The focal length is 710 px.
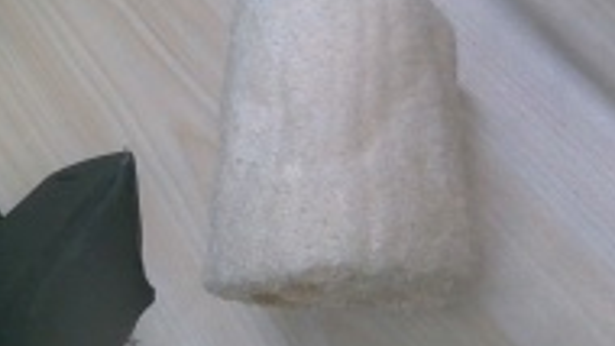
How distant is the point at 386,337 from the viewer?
0.20 metres

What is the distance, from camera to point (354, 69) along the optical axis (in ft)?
0.53

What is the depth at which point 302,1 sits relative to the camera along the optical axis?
17.0 centimetres

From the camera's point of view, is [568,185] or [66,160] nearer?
[568,185]

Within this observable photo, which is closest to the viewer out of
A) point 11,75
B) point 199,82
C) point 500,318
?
point 500,318

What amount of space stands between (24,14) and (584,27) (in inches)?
8.24

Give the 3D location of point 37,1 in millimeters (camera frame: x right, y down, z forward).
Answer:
(-106, -68, 279)

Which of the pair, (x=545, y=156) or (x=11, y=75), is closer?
(x=545, y=156)

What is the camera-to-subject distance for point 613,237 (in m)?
0.19

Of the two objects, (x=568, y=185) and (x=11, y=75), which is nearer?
(x=568, y=185)

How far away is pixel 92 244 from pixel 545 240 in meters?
0.14

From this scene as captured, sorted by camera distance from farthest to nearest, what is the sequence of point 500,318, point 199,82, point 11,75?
point 11,75, point 199,82, point 500,318

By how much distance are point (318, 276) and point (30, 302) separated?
0.281 feet

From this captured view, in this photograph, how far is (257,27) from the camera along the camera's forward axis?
17.3cm

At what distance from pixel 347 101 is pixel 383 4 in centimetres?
2.7

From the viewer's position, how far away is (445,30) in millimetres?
178

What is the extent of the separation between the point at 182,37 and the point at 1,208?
9.2 centimetres

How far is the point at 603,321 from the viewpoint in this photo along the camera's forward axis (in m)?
0.18

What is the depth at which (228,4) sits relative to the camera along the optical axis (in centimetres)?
24.7

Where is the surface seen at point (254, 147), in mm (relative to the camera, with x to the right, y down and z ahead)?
(-12, -6, 166)

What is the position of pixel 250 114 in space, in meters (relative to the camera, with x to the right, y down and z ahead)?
(-0.013, -0.014, 0.170)

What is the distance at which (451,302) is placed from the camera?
19.9cm
